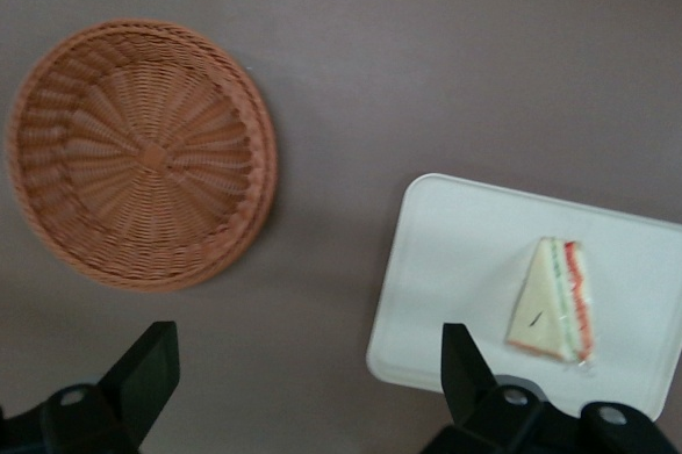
how far should the hand go to the side and up or down to be in front of the reddish-brown basket at (x=141, y=148)
[A] 0.224m to the left, then 0.034m down
[B] 0.224m to the right, then 0.034m up
[C] 0.224m to the right, then 0.034m down
[D] 0.224m to the left, then 0.034m up
[D] 0.224m to the left, then 0.034m up

Is the sandwich at (x=553, y=298) inside 0.17m of the manipulator's finger tips?
[A] Yes
[B] No
[B] No

Give me the side offset to the cream tray at (x=460, y=260), measured from the fingertips.
[A] 0.152m to the left
[B] 0.152m to the right
[B] 0.152m to the right

The cream tray at (x=460, y=260) — how far ahead of the fingertips along the approach axis?
[A] 0.370m
[B] 0.088m
[C] 0.758m
[D] 0.180m
[A] 0.370m

